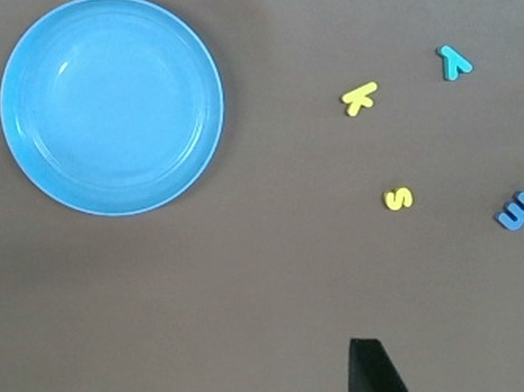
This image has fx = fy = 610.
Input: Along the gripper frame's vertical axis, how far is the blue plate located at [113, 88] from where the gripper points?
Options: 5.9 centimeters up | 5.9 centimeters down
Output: 5.9 centimeters up
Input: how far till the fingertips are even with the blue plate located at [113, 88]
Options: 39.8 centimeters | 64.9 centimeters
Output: 39.8 centimeters
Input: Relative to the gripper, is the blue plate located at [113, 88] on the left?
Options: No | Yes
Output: Yes
